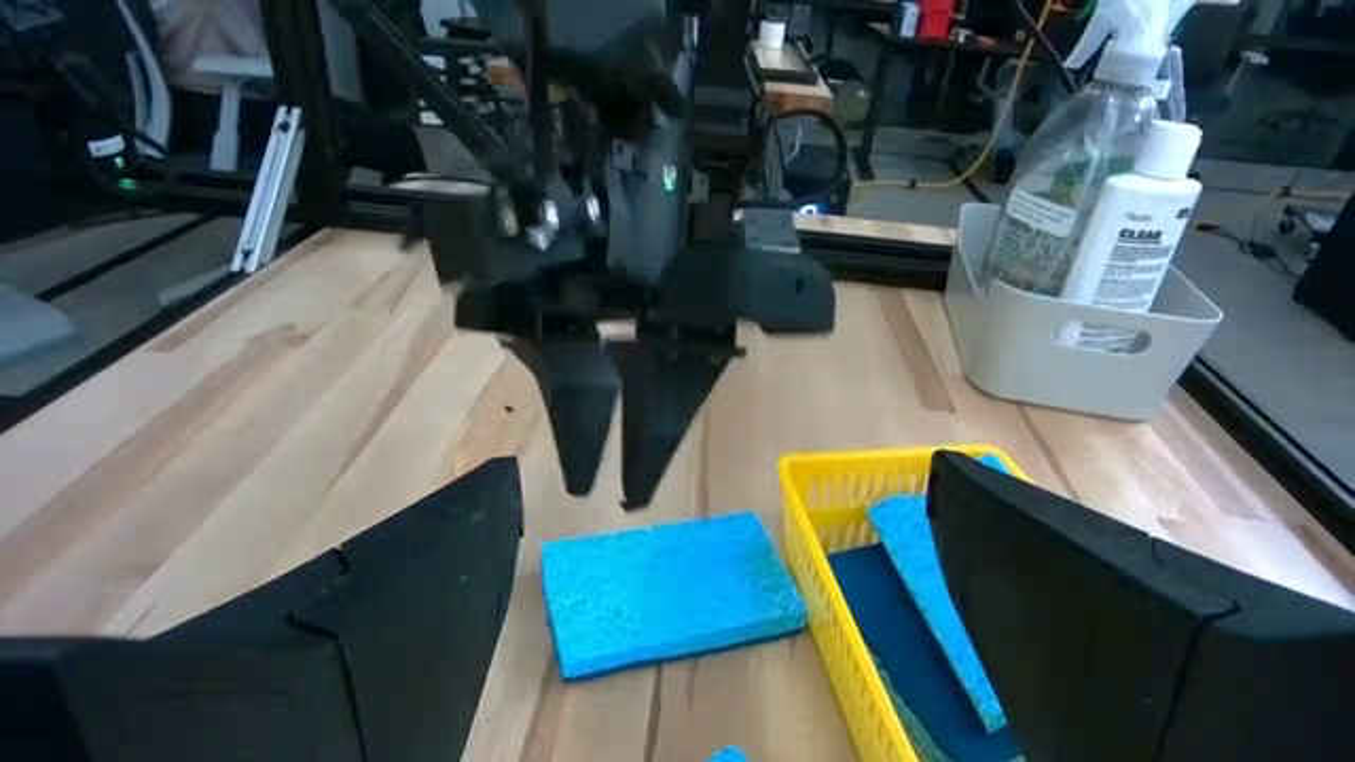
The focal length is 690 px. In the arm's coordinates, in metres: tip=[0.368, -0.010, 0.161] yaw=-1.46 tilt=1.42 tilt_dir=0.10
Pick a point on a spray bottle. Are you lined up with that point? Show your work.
Spray bottle: at (1106, 106)
Spot straight below the gripper: below the image
Error right in the image ≈ 0.257 m
Error up in the image ≈ 0.368 m
Image right, in the arm's axes = (cos(yaw), sin(yaw)) = (cos(-1.46), sin(-1.46)) = (0.111, -0.994)
Image up, in the arm's axes = (-sin(yaw), cos(yaw)) = (0.994, 0.111)
Move = error right · image right + error up · image up = 0.257 · (0.111, -0.994) + 0.368 · (0.994, 0.111) = (0.394, -0.215) m
Target = tip + move = (0.368, -0.010) + (0.394, -0.215) = (0.762, -0.225) m
Length of the move = √(0.394² + (-0.215)²) = 0.449 m
Lined up (within 0.02 m)? 0.449 ≥ 0.02, so no
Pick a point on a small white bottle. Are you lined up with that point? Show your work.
Small white bottle: at (1137, 212)
Spot straight below the gripper: below the image
Error right in the image ≈ 0.263 m
Error up in the image ≈ 0.312 m
Image right, in the arm's axes = (cos(yaw), sin(yaw)) = (cos(-1.46), sin(-1.46)) = (0.111, -0.994)
Image up, in the arm's axes = (-sin(yaw), cos(yaw)) = (0.994, 0.111)
Move = error right · image right + error up · image up = 0.263 · (0.111, -0.994) + 0.312 · (0.994, 0.111) = (0.339, -0.227) m
Target = tip + move = (0.368, -0.010) + (0.339, -0.227) = (0.707, -0.237) m
Length of the move = √(0.339² + (-0.227)²) = 0.408 m
Lined up (within 0.02 m)? 0.408 ≥ 0.02, so no
